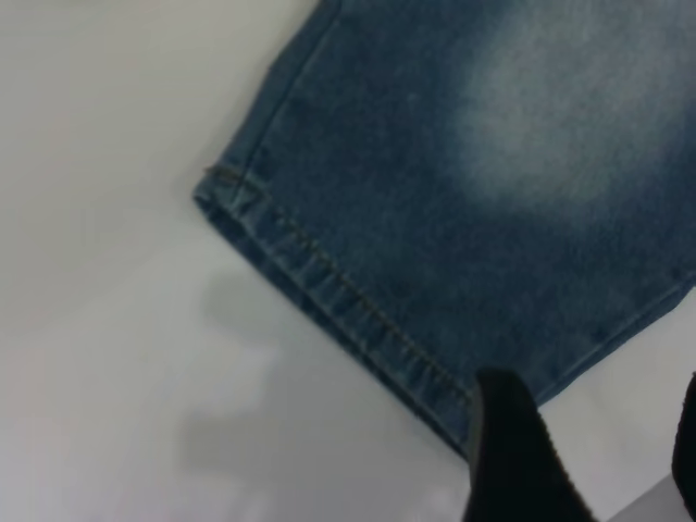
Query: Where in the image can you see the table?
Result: x=120, y=359
